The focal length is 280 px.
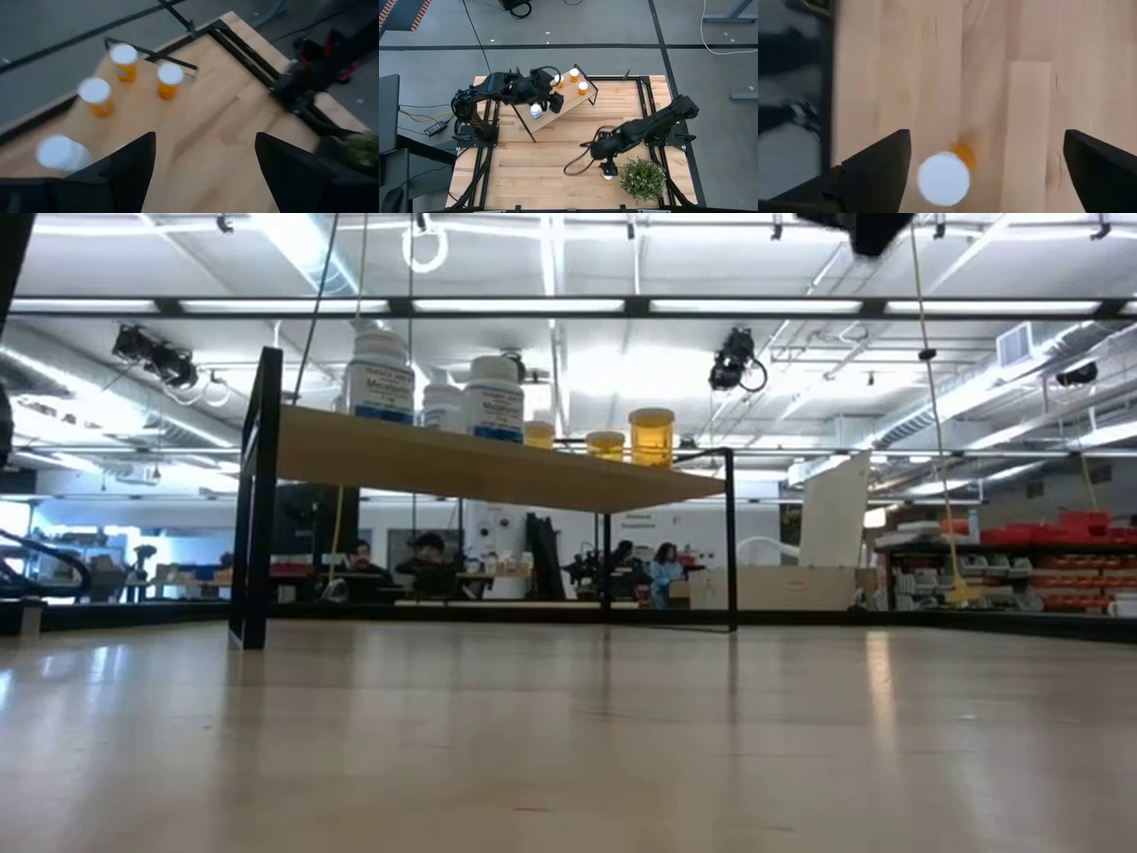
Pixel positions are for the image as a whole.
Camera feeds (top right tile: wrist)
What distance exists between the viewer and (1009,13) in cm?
28.1

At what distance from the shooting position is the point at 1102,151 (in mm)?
82

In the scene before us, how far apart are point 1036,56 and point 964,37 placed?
78mm

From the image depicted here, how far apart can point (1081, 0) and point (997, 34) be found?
0.290 feet

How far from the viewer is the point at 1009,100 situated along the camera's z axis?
0.29 meters

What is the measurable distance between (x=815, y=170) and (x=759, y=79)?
136 mm

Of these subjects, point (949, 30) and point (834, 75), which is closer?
point (949, 30)

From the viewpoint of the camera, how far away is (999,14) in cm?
28.4

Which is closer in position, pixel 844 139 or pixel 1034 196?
pixel 1034 196

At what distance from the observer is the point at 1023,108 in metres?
0.28

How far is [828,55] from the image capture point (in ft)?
1.11

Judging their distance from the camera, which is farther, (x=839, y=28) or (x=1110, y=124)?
(x=839, y=28)

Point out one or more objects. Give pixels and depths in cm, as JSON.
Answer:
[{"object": "white cap", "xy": [944, 179], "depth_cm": 24.1}]

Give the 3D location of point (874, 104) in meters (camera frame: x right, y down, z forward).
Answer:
(-0.082, -0.002, 0.326)

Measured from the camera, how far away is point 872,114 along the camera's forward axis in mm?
328

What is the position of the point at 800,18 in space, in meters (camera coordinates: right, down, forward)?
(-0.175, -0.106, 0.340)

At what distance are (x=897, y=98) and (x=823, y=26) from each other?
0.413 ft

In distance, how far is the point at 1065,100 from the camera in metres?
0.27
